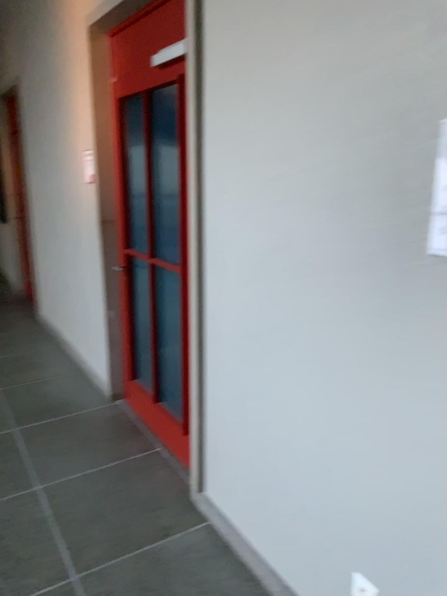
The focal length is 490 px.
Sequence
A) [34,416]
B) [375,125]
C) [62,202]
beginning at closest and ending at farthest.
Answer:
[375,125] < [34,416] < [62,202]

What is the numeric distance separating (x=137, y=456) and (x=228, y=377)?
984mm

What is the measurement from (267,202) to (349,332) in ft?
1.82

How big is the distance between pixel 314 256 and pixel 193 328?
2.82 feet

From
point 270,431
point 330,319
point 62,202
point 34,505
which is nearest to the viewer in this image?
point 330,319

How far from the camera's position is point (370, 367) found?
140 cm

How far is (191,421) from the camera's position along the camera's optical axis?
2.36m

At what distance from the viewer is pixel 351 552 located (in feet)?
5.14

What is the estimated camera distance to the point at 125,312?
3.32 metres

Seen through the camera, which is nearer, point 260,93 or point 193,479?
point 260,93

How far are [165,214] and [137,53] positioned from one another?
0.90 m

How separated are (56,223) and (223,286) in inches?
122

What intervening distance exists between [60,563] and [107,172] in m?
2.29

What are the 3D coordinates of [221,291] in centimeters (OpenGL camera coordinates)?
(-1, 0, -207)

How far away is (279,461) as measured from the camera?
1.87 meters

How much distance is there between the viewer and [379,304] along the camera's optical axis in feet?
4.40

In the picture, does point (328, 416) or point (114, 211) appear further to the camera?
point (114, 211)

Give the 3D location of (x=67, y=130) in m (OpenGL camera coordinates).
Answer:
(-1.26, 1.31, -4.00)

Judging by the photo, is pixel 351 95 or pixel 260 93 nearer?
pixel 351 95

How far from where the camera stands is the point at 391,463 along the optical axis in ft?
4.50

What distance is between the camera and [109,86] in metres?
3.12

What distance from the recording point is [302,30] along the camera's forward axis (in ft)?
4.79

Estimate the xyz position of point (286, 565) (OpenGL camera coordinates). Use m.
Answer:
(0.25, -1.06, -1.90)
